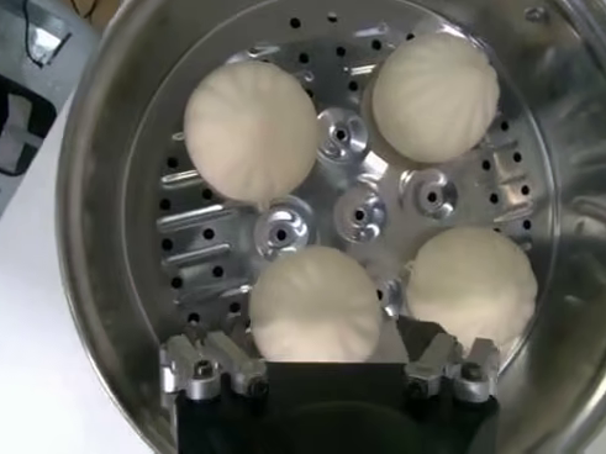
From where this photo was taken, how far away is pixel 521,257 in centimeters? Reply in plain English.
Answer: That's 22.7 cm.
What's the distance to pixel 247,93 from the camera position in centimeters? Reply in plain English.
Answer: It's roughly 20.1 cm from the lens.
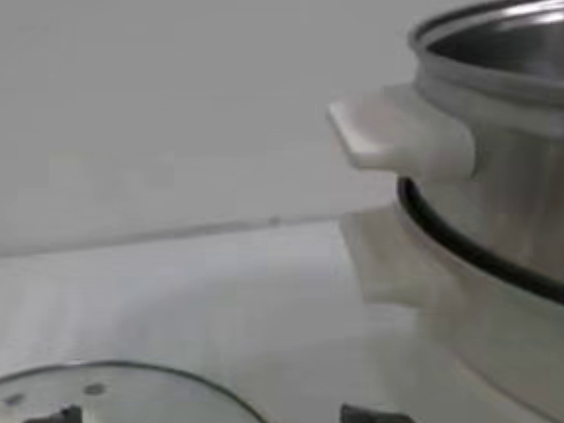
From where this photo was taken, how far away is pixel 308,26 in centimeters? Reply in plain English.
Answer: That's 60.6 cm.
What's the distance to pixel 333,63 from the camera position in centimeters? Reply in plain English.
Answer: It's roughly 62.3 cm from the lens.
